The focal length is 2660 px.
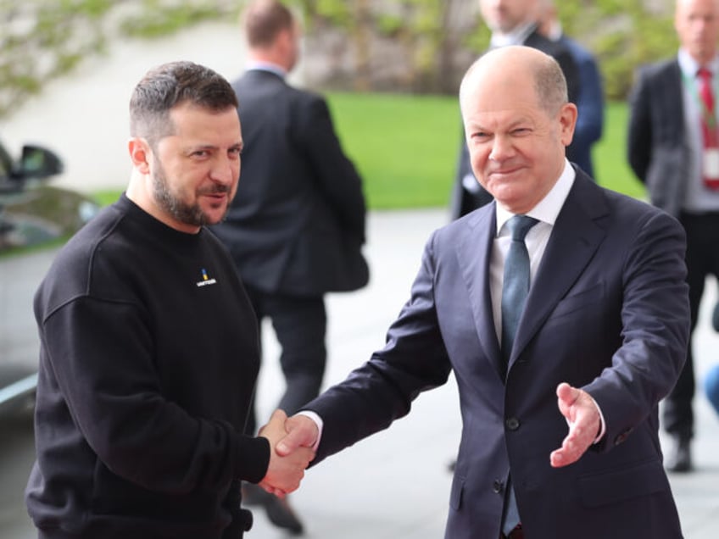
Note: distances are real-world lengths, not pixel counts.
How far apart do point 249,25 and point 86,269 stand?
6169 mm

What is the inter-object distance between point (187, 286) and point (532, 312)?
71cm

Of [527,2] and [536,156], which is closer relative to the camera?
[536,156]

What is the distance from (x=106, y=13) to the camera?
37.7 meters

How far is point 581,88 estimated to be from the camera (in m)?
13.8

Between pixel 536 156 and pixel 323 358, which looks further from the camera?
pixel 323 358

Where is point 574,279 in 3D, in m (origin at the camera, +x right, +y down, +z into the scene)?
(0.44, 0.02, 5.50)

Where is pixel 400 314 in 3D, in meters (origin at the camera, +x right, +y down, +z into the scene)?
(0.10, 0.11, 6.27)

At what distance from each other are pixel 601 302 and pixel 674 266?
0.18 m

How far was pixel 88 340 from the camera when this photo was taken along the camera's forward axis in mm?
5086

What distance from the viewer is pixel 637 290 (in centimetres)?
535

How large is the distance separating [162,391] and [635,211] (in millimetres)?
1088

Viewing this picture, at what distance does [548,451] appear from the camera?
18.1 feet

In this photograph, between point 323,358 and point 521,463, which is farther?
point 323,358

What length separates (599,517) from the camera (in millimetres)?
5484

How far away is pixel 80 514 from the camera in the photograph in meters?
5.32

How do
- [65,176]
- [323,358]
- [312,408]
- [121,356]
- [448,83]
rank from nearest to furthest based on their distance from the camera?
[121,356] < [312,408] < [323,358] < [65,176] < [448,83]

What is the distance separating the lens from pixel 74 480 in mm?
5340

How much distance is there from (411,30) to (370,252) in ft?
80.4

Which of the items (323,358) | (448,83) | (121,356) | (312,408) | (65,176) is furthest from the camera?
(448,83)

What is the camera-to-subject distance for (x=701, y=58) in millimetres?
11867

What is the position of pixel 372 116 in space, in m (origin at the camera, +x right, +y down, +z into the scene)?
(0.20, -2.37, 41.28)

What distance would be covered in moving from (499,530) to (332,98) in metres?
37.5
